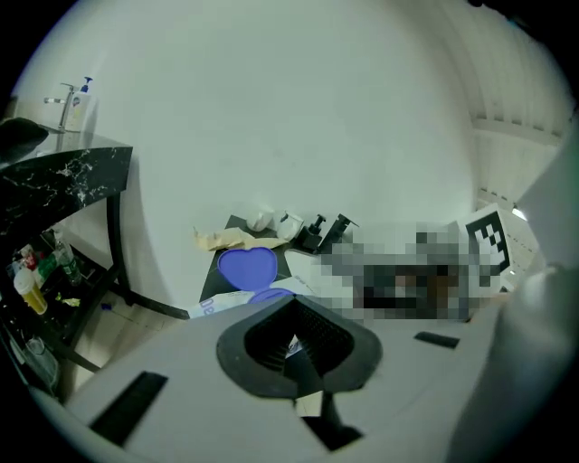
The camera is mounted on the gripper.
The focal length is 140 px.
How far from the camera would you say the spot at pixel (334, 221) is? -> I'd estimate 0.603 m.
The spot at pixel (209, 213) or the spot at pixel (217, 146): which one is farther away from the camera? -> The spot at pixel (209, 213), I'd say.
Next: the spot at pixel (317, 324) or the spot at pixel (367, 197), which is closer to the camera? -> That would be the spot at pixel (317, 324).
